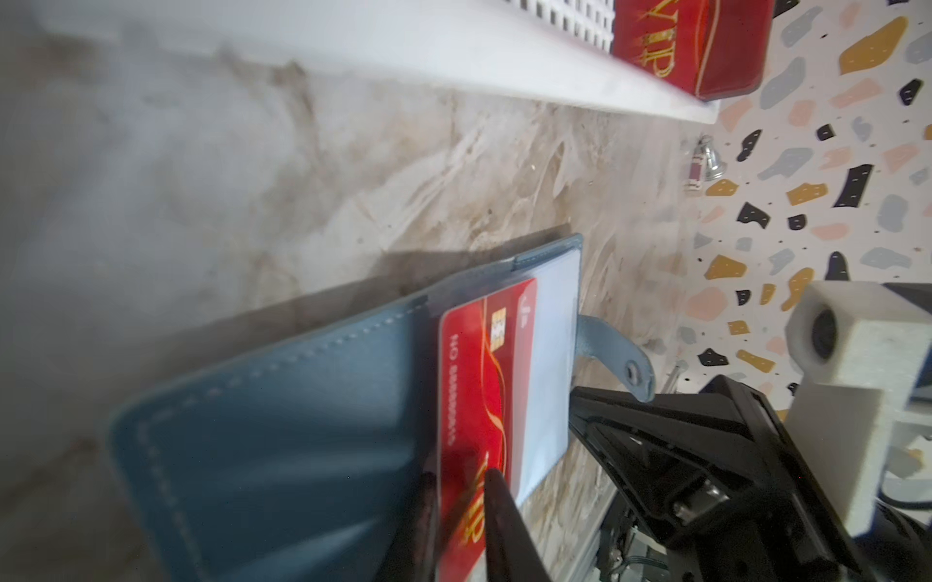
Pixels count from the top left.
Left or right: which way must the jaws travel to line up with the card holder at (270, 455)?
left

